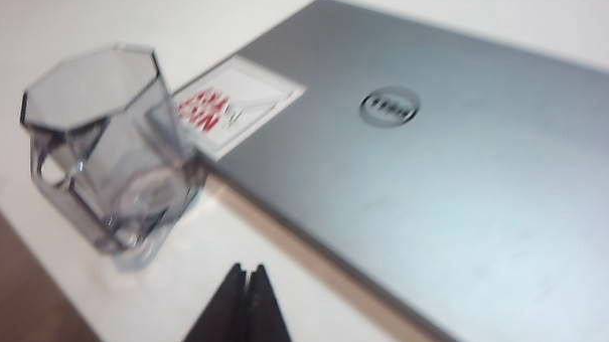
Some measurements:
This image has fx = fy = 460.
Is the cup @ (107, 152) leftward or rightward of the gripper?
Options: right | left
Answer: left
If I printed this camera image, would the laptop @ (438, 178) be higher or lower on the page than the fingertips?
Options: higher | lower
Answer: higher
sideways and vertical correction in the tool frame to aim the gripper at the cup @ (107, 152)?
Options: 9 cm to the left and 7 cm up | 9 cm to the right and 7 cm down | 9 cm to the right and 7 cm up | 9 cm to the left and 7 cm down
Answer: 9 cm to the left and 7 cm down
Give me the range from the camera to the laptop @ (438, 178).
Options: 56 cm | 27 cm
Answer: 27 cm
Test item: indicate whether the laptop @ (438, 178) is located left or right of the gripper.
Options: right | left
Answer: right
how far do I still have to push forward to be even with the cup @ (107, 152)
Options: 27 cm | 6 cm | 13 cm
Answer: 13 cm
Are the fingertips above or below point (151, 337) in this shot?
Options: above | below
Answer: above
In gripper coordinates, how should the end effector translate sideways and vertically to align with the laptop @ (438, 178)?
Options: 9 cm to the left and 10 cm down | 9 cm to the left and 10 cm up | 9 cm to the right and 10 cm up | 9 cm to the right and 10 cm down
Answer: 9 cm to the right and 10 cm down
